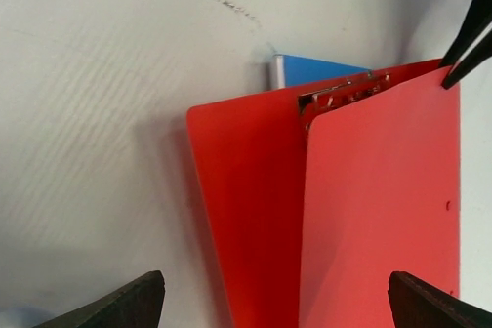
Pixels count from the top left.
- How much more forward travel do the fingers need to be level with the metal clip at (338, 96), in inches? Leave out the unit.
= 4.0
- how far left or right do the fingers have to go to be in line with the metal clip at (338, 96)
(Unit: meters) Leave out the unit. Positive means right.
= 0.034
